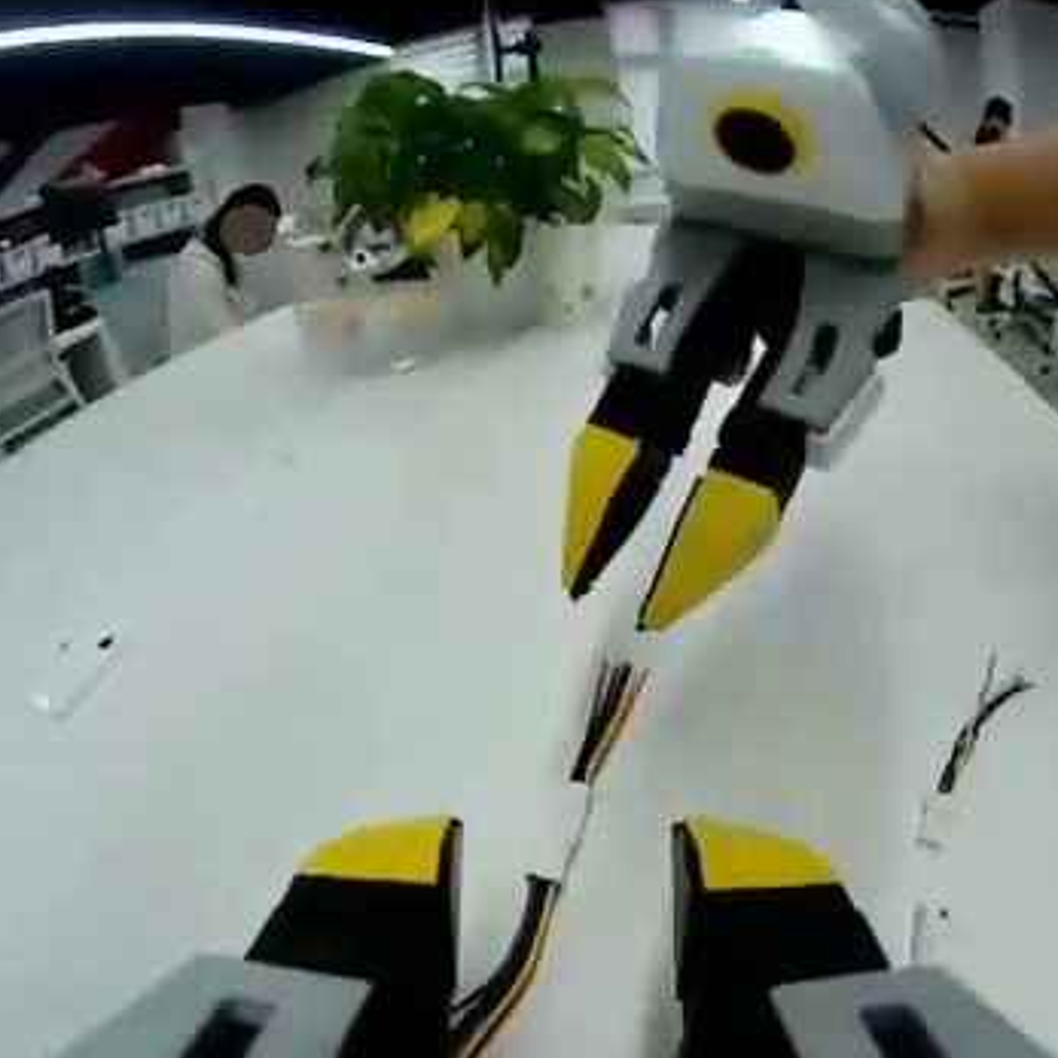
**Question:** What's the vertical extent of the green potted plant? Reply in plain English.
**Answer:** It stands 28.7 centimeters high.

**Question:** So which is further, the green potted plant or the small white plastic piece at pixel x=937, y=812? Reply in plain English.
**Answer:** Farther: the green potted plant

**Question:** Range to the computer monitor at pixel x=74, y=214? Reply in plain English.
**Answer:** Close to 272.7 centimeters.

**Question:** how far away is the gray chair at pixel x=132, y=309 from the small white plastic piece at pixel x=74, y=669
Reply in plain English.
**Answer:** roughly 213.2 centimeters

